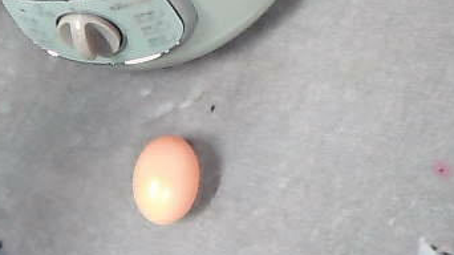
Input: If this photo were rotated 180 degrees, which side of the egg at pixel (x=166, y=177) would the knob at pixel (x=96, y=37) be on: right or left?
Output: Right.
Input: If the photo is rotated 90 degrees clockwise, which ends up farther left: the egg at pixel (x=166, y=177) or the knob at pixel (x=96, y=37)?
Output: The egg.
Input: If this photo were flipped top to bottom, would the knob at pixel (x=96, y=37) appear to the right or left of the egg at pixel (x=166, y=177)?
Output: Left.
